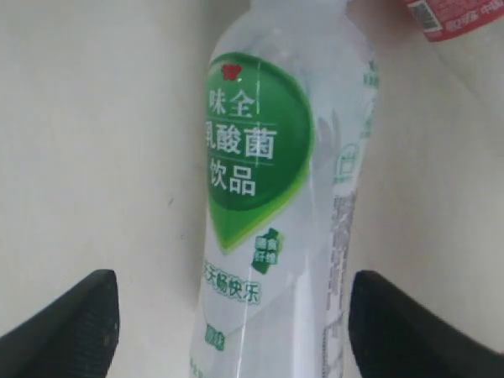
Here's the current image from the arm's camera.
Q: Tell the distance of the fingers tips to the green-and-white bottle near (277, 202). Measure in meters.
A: 0.03 meters
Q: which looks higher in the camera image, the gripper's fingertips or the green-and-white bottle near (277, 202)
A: the green-and-white bottle near (277, 202)
